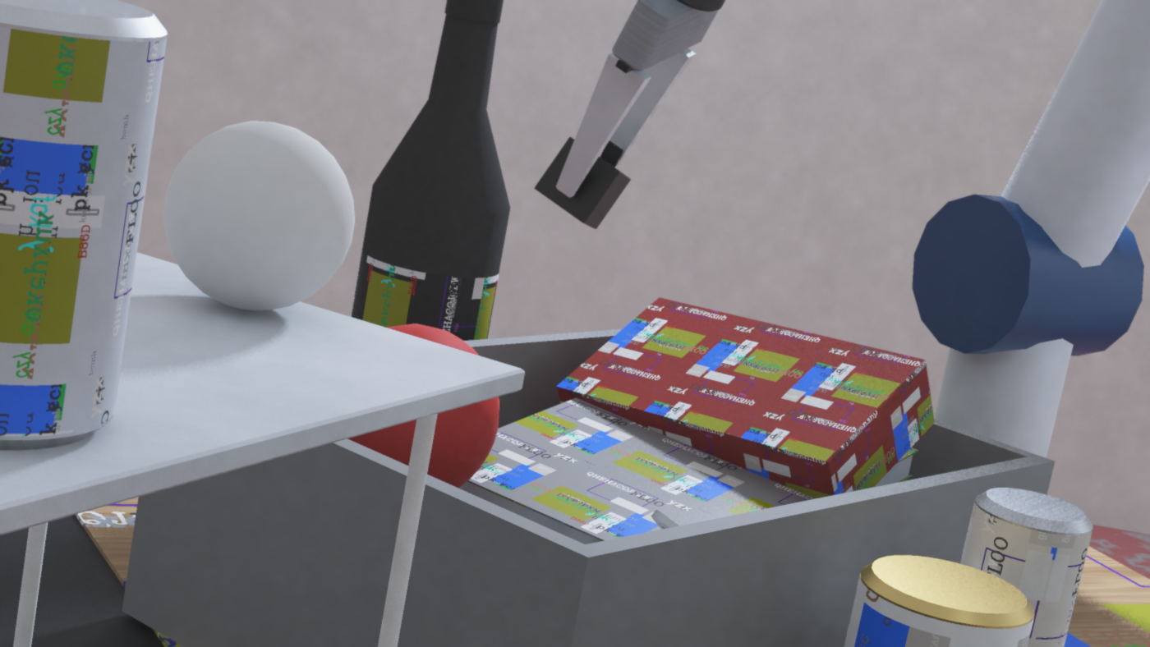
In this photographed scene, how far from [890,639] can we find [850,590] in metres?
0.094

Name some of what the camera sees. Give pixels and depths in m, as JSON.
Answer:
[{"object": "box", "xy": [761, 395], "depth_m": 1.049}, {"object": "ball", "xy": [259, 216], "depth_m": 0.678}]

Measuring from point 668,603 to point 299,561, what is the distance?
0.538ft

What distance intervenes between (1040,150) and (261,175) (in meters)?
0.645

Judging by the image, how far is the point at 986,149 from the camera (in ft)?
12.515

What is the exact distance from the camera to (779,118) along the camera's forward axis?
3.797 meters

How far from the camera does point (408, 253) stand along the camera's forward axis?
1.100 metres

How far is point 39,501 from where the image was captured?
0.490 metres

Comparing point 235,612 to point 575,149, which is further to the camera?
point 575,149

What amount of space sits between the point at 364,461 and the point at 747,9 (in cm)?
299.1

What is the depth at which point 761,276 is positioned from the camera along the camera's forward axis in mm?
3859

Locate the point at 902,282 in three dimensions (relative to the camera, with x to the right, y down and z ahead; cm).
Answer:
(61.0, -7.7, 386.5)

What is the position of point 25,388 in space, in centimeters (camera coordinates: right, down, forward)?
(-13.5, 1.6, 51.1)

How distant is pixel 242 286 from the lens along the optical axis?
2.261ft

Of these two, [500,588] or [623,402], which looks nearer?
[500,588]

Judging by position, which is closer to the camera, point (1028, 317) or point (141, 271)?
point (141, 271)

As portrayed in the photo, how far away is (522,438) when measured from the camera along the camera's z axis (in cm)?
102.9

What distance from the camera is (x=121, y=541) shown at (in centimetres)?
105.4
